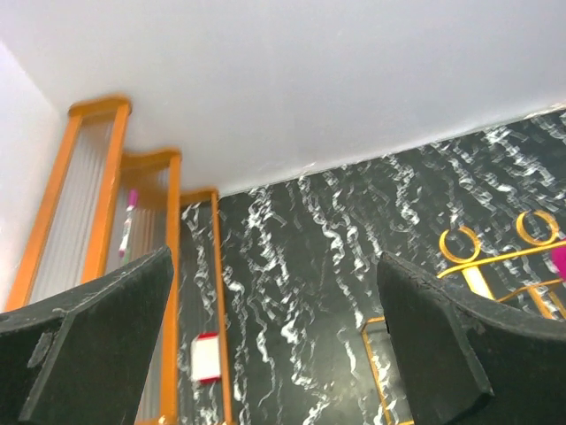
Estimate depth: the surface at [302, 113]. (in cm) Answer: 71.7
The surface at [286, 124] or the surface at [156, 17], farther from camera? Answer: surface at [286, 124]
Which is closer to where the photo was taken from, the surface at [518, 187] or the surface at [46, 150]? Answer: surface at [46, 150]
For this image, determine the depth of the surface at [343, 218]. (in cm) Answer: 74.0
